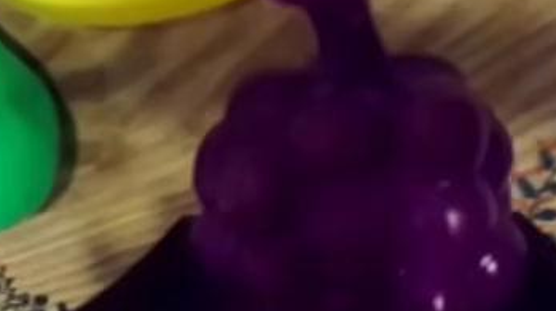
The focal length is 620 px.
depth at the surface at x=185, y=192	227mm
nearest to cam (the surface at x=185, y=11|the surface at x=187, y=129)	the surface at x=185, y=11
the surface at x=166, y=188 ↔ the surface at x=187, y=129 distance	25mm
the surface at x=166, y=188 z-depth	228mm
